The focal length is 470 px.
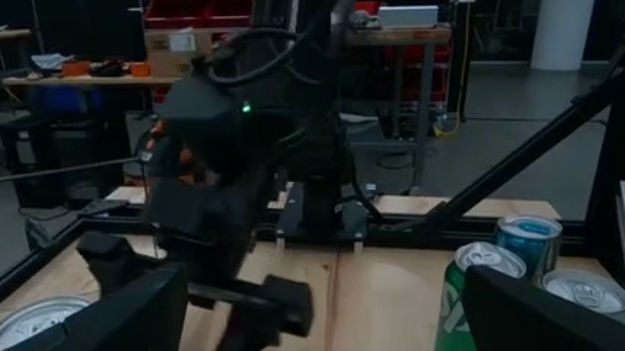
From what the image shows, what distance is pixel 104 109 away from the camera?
3084 millimetres

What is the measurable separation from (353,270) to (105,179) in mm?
2694

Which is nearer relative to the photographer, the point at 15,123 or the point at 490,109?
the point at 15,123

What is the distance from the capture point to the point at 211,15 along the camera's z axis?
3.596 metres

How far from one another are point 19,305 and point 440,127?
3.597 meters

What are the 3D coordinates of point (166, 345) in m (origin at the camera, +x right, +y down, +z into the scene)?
(-0.029, 0.034, 0.089)

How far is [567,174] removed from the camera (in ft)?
9.864

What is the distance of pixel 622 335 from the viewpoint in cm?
7.2

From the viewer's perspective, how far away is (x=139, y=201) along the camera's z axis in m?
0.765

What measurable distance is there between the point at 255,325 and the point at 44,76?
10.417 feet

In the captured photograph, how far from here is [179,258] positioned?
327 mm

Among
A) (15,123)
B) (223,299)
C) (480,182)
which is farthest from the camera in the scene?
(15,123)

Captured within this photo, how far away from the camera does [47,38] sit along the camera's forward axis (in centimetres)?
446.3

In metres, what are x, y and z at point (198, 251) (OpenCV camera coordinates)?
(-0.080, 0.053, 0.324)

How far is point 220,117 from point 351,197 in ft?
1.345

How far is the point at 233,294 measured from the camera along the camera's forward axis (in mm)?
322

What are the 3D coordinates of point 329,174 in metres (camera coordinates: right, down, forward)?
(0.022, -0.001, 0.626)

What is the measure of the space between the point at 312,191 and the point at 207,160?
0.323 metres

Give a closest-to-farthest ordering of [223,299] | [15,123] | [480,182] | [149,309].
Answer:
[149,309]
[223,299]
[480,182]
[15,123]

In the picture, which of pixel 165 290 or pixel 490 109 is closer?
pixel 165 290

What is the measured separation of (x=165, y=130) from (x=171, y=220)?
67mm

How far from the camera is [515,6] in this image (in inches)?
206.14

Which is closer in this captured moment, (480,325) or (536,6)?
(480,325)
